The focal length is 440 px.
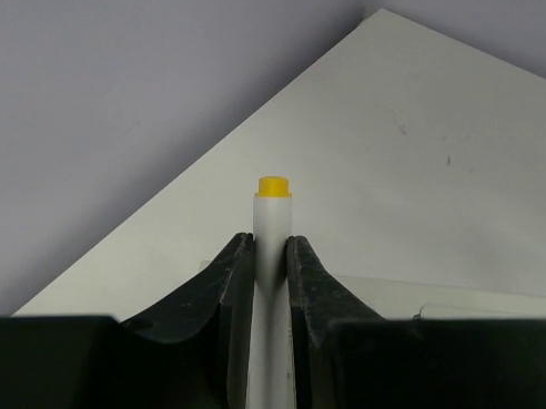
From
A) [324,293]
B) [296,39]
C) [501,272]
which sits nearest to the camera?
[324,293]

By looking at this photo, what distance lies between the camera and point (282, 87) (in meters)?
0.48

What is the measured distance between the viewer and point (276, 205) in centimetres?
14.0

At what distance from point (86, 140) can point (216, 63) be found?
134 millimetres

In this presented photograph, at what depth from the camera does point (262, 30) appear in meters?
0.41

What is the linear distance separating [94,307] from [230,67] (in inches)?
9.64

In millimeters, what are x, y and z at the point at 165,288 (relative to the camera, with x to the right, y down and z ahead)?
(-86, 68, 354)

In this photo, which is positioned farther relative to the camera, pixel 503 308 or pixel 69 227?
pixel 69 227

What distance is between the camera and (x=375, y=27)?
478 millimetres

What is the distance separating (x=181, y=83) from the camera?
0.38 meters

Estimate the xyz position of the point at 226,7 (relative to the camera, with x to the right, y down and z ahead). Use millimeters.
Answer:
(-39, -170, 369)

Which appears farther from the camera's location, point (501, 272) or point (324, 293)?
point (501, 272)

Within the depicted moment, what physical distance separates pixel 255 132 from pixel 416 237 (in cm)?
18.3

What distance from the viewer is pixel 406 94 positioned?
42.1 centimetres

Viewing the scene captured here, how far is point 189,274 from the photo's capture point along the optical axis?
358 millimetres

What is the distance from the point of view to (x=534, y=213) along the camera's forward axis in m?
0.34

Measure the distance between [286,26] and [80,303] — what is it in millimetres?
322

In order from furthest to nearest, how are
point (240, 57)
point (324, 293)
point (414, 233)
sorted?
1. point (240, 57)
2. point (414, 233)
3. point (324, 293)

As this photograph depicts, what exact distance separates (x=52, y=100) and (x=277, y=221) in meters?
0.24

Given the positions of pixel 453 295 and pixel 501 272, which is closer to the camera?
pixel 453 295

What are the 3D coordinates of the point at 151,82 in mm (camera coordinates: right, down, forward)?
(-100, -101, 359)

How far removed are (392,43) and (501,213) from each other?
22.4 centimetres

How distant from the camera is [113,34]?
1.024 ft
